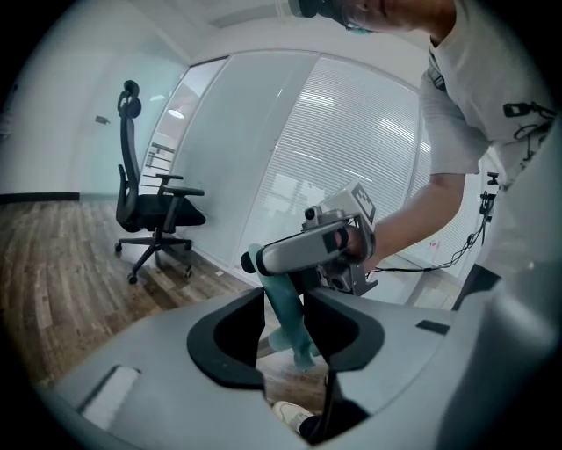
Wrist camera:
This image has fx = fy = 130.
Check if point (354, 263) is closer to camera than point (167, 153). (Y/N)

Y

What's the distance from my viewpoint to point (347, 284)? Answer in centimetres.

It's about 15.0 cm away.

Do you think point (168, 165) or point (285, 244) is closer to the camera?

The nearer one is point (285, 244).

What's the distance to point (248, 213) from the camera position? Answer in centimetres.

Maybe 105.2 cm.

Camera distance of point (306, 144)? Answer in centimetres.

Approximately 91.8 cm.

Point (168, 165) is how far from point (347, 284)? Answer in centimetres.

~313.0 cm

